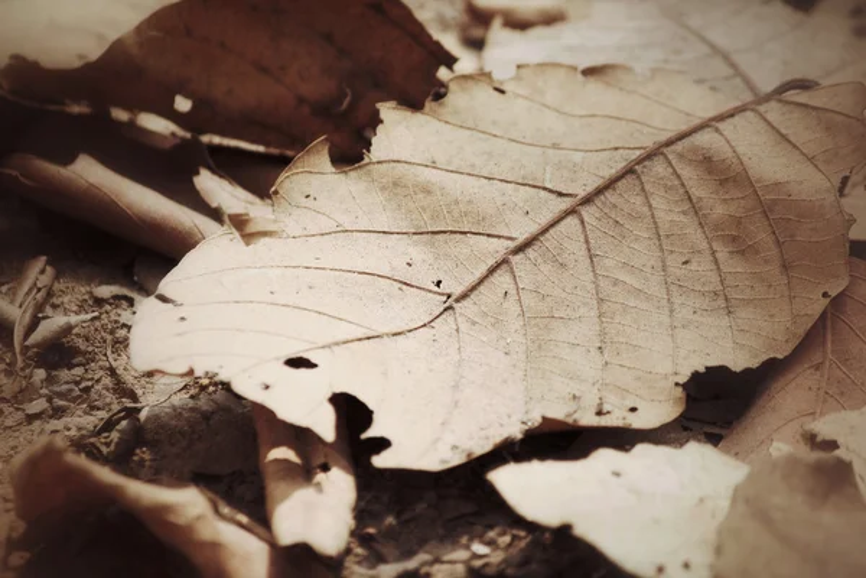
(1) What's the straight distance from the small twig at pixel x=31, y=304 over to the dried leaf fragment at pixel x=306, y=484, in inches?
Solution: They're about 3.5 inches apart.
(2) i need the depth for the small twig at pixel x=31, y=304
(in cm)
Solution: It's about 24.9 centimetres away.
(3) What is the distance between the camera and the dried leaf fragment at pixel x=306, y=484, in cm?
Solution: Roughly 20.7 centimetres.
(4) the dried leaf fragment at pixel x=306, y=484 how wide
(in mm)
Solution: Best guess: 18 millimetres.
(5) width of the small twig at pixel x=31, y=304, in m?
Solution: About 0.007 metres, judging by the image.
